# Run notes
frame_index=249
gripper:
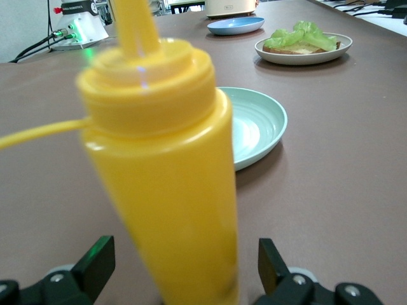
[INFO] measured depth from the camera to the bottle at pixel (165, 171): 63 millimetres
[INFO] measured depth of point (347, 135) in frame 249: 280 millimetres
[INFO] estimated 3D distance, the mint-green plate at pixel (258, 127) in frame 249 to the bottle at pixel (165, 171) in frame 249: 255 millimetres
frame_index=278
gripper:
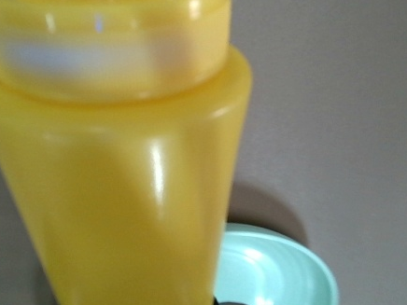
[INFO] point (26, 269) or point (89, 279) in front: Point (89, 279)
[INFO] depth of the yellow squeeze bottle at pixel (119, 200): 92 millimetres
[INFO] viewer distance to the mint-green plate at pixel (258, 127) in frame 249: 304 millimetres
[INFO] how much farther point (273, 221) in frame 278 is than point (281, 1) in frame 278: 77 millimetres
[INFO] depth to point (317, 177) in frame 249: 233 millimetres
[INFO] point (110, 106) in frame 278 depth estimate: 128 millimetres
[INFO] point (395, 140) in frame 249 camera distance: 262 millimetres
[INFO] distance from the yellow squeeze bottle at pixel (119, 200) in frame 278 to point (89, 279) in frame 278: 22 millimetres
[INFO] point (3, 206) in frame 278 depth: 200 millimetres
